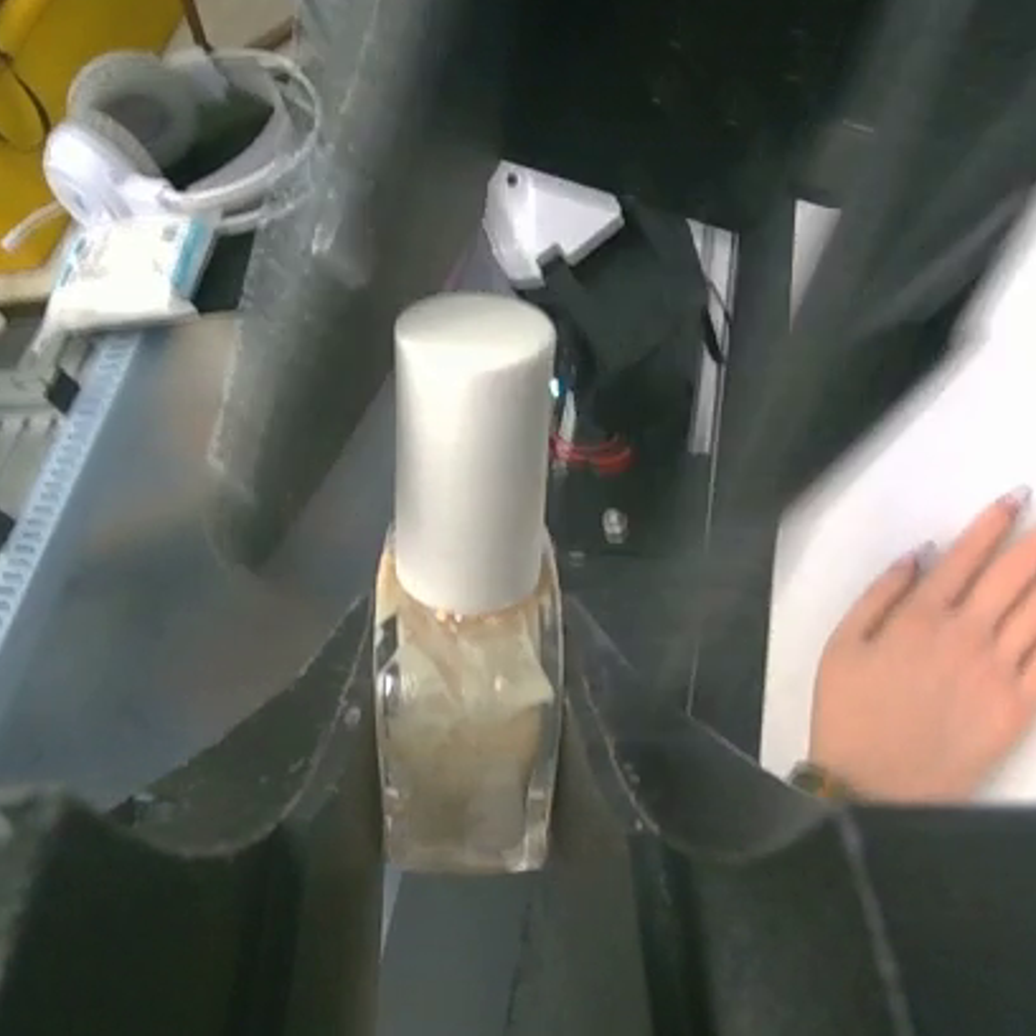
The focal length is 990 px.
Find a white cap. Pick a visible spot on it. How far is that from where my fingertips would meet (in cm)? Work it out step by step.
Where the fingertips would meet: pixel (471, 622), depth ≈ 14.9 cm
White cap: pixel (473, 473), depth ≈ 9.9 cm
Forward = object depth - fingertip depth = 9.9 - 14.9 = -5.0 cm
Right of the fingertips ≈ 0.1 cm
Down from the fingertips ≈ -2.1 cm
Total distance = √(forward² + right² + down²) = √((-5.0)² + 0.1² + (-2.1)²) = 5.4 cm
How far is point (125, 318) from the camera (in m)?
0.754
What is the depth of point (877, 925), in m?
0.031
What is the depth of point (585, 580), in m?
0.539
